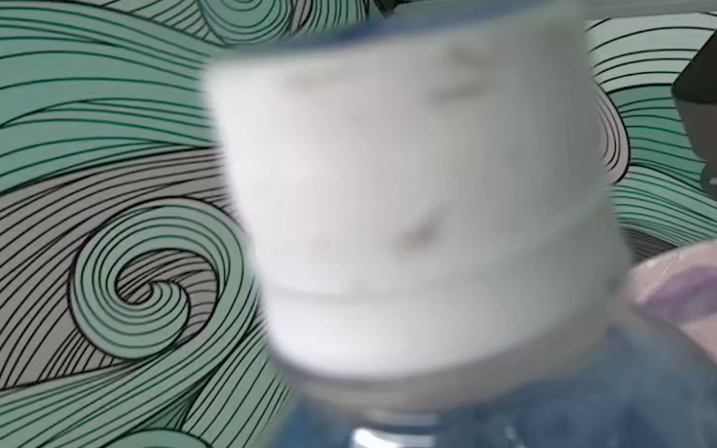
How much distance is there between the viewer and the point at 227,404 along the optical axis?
768mm

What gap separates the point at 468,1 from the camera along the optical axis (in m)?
0.639

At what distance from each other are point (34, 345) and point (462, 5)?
513 mm

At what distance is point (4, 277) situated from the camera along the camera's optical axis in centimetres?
66.6

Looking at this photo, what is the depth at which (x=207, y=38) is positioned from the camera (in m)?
0.691

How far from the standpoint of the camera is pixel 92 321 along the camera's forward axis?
70.0 centimetres

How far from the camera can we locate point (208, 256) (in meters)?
0.732

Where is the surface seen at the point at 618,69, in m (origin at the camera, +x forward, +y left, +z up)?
(0.531, -0.239, 0.135)

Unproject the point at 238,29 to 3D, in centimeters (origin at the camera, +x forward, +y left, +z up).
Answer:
(70.1, 11.3, 18.9)

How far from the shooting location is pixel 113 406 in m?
0.722

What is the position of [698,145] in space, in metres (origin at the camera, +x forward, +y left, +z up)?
(0.279, -0.170, 0.037)

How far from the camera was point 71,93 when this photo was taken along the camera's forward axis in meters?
0.658

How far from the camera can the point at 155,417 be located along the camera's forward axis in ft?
2.427
